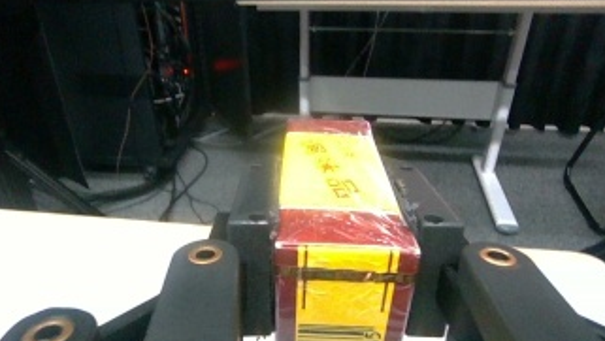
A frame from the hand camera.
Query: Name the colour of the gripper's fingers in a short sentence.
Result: The gripper's fingers are black.
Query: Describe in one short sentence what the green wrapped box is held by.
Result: The wrapped box is yellow and maroon, not green, and it is held between the gripper's black jaws.
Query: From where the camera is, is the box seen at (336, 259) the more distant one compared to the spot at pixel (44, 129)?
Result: No.
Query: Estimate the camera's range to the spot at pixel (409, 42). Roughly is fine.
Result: 1.7 m.
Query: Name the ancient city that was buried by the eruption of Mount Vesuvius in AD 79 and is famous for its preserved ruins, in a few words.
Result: Pompeii
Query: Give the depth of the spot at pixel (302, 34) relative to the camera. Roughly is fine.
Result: 1.5 m.
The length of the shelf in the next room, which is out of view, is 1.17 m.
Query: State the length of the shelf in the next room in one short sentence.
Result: The shelf in the next room is 1.17 m long.
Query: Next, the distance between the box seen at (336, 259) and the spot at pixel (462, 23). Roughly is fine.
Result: 1.9 m.
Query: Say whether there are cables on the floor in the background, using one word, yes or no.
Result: Yes
